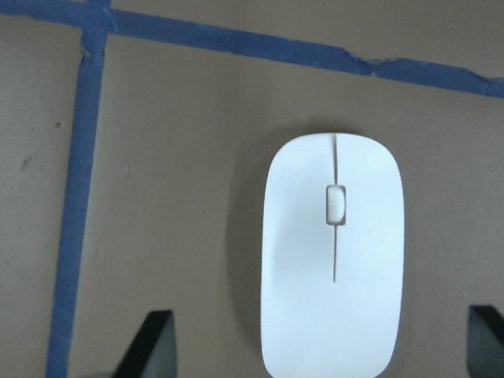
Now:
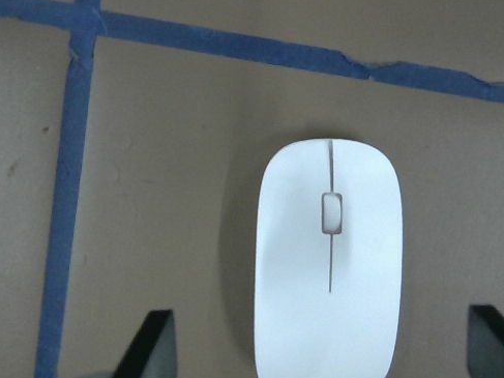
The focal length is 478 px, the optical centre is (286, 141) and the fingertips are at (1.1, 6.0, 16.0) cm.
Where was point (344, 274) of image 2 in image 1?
[347, 265]
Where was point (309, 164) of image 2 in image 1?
[314, 157]
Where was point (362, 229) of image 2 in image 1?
[365, 220]
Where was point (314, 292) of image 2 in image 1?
[319, 283]
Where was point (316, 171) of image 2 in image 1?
[320, 164]
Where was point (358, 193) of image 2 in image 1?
[361, 185]
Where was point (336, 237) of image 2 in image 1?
[340, 228]
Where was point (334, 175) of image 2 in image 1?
[338, 168]
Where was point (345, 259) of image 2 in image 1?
[348, 250]
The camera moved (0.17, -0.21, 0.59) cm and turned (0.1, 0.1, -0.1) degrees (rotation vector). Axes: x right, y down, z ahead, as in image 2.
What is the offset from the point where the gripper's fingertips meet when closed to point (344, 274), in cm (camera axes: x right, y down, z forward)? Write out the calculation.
Match in image 1: (347, 265)
Lens distortion: small
With the camera's turn undone = (347, 265) rotated by (-0.1, -0.1, 0.1) degrees = (346, 266)
Shift in y = 266 - 274 = -8 px, too small to triangulate
Depth by eye: about 18.8 cm
Right of the camera = (x - centre x) * depth / focal length = (344 - 286) * 18.8 / 478 = 2.3 cm
Down from the camera = (y - centre y) * depth / focal length = (274 - 141) * 18.8 / 478 = 5.2 cm
Offset = (right, down, depth) - fingertips = (2.3, 5.2, 18.8) - (1.1, 6.0, 16.0) = (1.2, -0.8, 2.8) cm
If I closed now, would that point be between the fingertips? no
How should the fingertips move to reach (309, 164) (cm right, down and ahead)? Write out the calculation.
Match in image 1: (314, 157)
Lens distortion: small
With the camera's turn undone = (314, 157) rotated by (-0.1, -0.1, 0.1) degrees = (313, 158)
Shift in y = 158 - 164 = -6 px, too small to triangulate
Depth by eye: about 18.7 cm
Right of the camera = (x - centre x) * depth / focal length = (309 - 286) * 18.7 / 478 = 0.9 cm
Down from the camera = (y - centre y) * depth / focal length = (164 - 141) * 18.7 / 478 = 0.9 cm
Offset = (right, down, depth) - fingertips = (0.9, 0.9, 18.7) - (1.1, 6.0, 16.0) = (-0.2, -5.1, 2.7) cm
If I closed now, would that point be between the fingertips? no
